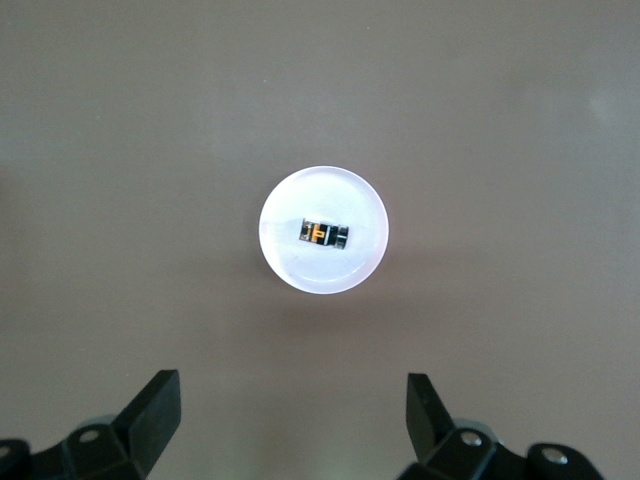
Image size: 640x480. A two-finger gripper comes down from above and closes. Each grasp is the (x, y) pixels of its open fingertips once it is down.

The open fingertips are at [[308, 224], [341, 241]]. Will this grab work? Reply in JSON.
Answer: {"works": false, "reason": "too_narrow"}

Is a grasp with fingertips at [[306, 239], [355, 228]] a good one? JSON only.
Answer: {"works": false, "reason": "finger_hits_object"}

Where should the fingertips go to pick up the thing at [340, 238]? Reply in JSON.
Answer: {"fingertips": [[320, 250], [330, 215]]}

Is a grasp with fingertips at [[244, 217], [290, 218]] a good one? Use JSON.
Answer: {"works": true}

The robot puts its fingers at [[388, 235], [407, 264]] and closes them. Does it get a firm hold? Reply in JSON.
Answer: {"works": false, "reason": "finger_hits_object"}

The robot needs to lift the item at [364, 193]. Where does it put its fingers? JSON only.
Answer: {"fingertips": [[353, 219], [399, 214]]}

